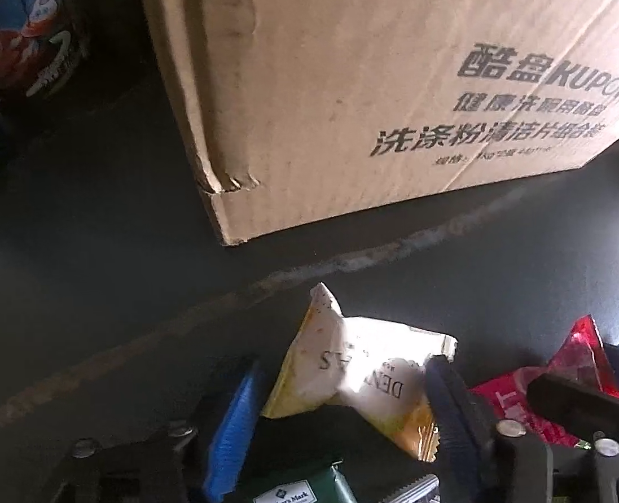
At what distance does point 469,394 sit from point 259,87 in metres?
0.09

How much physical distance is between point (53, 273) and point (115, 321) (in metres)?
0.04

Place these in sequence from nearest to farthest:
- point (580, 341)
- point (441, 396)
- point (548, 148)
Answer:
point (441, 396), point (580, 341), point (548, 148)

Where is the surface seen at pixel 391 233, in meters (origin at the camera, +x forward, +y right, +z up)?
(0.149, 0.036, 0.008)

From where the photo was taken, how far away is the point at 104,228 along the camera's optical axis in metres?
0.14

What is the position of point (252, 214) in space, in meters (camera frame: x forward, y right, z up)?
(0.119, -0.020, 0.013)

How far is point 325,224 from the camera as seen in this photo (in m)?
0.15

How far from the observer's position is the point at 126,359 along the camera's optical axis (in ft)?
0.40

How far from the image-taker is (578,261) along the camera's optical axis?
0.15 meters

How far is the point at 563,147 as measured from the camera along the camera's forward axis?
13.5 centimetres

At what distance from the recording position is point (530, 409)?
108mm

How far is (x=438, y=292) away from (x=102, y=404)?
0.15 meters

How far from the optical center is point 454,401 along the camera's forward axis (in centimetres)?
8.1

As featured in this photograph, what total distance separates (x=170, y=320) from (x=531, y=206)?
0.623 ft

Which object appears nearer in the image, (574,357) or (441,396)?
(441,396)

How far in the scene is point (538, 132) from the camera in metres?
0.12

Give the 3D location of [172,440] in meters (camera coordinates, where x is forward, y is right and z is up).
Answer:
(0.070, -0.034, -0.044)

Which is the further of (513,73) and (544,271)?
(544,271)

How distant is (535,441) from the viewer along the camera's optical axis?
58mm

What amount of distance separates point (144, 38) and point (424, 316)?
0.790ft

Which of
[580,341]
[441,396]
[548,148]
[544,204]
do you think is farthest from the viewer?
[544,204]

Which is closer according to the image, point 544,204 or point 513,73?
point 513,73

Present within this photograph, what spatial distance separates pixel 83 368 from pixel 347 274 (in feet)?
0.39
